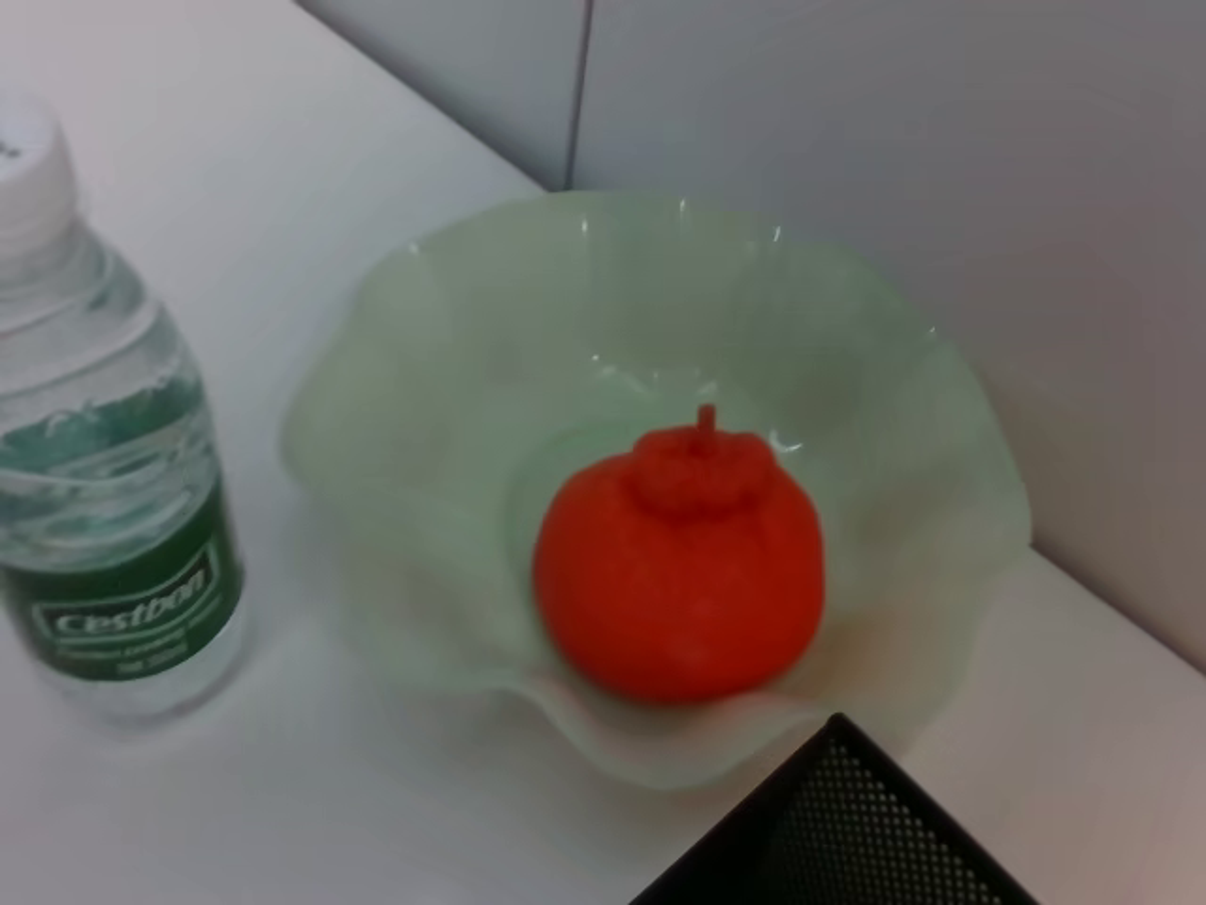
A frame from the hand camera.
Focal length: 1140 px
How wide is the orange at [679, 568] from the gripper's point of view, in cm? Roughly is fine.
9 cm
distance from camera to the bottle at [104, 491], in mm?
242 mm
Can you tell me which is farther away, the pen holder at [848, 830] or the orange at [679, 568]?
the orange
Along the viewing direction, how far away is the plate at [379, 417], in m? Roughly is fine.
0.35 m
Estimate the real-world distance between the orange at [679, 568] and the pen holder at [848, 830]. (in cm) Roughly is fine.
9 cm
